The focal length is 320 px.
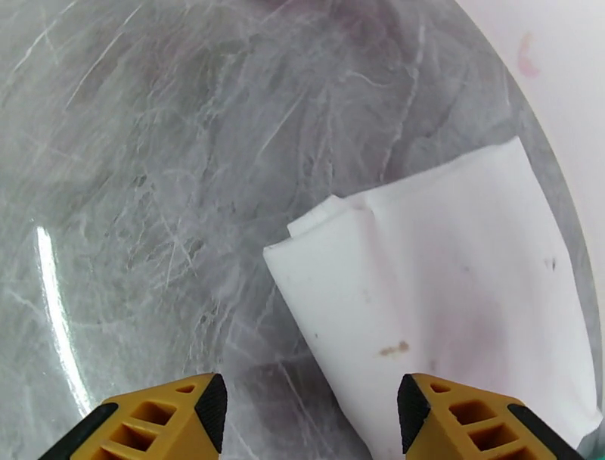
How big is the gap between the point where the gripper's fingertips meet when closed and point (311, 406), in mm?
77

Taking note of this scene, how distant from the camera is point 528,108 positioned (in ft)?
0.978

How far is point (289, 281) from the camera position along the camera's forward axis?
5.99 inches

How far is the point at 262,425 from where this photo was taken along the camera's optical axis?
143 millimetres

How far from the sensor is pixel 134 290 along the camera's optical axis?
142 mm

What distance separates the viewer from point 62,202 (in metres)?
0.139

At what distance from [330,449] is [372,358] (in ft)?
0.214

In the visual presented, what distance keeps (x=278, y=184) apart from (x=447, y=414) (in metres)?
0.146

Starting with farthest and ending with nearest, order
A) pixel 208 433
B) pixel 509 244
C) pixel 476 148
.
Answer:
1. pixel 476 148
2. pixel 509 244
3. pixel 208 433

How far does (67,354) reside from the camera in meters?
0.120

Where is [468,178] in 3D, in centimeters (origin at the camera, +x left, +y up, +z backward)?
(-10.4, 3.6, -19.1)

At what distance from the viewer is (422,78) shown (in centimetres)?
24.2

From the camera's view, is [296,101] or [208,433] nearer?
[208,433]

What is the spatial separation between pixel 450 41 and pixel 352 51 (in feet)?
0.484

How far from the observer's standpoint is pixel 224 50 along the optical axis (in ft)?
0.633

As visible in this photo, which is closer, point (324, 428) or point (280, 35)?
point (324, 428)

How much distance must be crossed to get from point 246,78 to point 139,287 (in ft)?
0.478

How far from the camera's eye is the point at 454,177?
7.53 inches

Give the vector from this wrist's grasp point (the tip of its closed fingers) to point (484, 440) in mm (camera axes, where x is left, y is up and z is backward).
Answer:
(-41, -3, 33)

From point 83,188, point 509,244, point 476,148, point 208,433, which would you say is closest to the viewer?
point 208,433

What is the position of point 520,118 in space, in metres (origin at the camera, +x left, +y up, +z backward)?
(-0.235, 0.128, -0.282)

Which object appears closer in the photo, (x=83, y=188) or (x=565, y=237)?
(x=83, y=188)

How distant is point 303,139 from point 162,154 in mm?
86

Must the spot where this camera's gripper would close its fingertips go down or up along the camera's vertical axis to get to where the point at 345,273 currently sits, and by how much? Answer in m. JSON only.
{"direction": "up", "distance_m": 0.029}

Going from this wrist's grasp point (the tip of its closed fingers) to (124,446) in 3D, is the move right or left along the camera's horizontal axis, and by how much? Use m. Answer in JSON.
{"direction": "left", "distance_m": 0.042}

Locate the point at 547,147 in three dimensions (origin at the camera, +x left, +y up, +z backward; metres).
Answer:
(-0.281, 0.102, -0.288)

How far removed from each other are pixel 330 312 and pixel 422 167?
12.6cm
